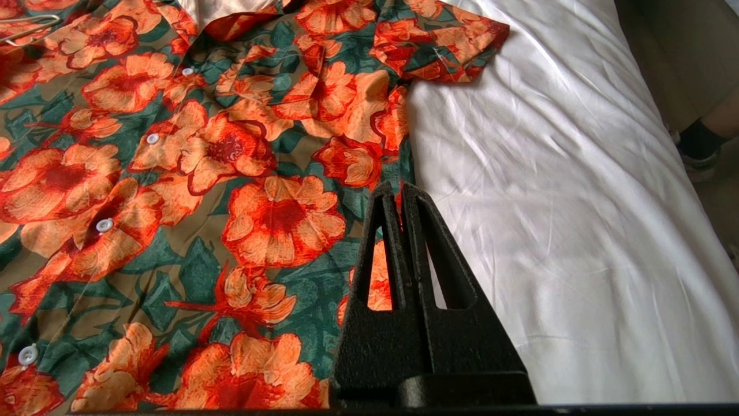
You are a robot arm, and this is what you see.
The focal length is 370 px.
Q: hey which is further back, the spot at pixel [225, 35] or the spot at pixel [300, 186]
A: The spot at pixel [225, 35]
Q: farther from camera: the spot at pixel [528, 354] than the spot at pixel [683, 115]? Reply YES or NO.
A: NO
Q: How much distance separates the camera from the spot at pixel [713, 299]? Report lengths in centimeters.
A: 28.6 cm
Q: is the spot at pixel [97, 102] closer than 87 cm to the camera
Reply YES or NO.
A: YES
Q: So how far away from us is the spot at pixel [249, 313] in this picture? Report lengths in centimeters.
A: 28.2 cm
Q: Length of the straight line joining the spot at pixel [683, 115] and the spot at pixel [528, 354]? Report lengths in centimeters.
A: 127.0 cm
